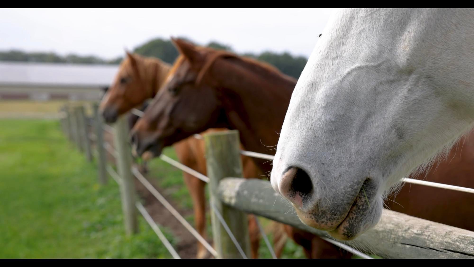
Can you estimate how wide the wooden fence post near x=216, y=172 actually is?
About 0.4 ft.
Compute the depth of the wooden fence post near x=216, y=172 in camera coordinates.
About 4.9 ft.
